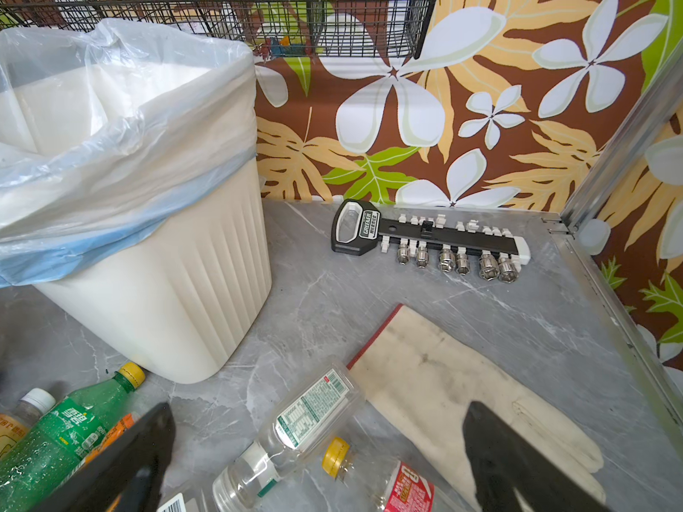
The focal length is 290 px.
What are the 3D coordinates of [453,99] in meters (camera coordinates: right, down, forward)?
(0.176, -0.235, 0.477)

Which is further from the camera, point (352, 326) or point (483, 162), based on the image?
point (483, 162)

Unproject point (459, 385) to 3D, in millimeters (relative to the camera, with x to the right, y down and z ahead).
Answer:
(134, 140, 346)

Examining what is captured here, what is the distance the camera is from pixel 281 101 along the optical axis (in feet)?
1.611

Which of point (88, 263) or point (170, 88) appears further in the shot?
point (170, 88)

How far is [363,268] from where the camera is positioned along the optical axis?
478mm

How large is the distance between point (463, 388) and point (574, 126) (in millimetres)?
441

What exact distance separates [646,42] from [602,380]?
42.1cm

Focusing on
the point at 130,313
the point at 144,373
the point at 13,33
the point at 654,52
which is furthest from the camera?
the point at 654,52

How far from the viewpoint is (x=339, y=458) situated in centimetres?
27.2

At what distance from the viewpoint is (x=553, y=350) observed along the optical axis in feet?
1.311

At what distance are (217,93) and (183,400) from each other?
1.060 feet

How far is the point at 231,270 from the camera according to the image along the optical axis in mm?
297

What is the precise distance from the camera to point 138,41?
0.281 metres

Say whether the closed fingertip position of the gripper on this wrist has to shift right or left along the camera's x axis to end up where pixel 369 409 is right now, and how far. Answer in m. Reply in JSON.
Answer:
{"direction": "right", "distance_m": 0.041}

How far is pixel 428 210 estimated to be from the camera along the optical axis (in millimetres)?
577

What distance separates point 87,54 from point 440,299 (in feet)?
1.713

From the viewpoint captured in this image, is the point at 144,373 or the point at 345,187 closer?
the point at 144,373

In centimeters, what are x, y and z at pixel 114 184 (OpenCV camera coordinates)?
(-12.6, -3.7, 14.8)

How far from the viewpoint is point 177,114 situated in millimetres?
168

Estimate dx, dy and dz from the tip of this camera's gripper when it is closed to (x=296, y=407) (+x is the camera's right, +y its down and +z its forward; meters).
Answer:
(-0.035, 0.089, 0.187)

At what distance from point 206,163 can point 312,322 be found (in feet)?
0.860

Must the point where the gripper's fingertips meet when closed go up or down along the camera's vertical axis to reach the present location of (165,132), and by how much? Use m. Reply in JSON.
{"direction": "up", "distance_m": 0.119}

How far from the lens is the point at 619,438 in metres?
0.338

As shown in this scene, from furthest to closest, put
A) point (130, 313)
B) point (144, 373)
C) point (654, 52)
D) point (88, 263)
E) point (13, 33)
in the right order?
point (654, 52) → point (144, 373) → point (13, 33) → point (130, 313) → point (88, 263)

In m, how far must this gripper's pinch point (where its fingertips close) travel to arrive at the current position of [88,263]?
0.170

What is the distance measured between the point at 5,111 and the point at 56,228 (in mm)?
226
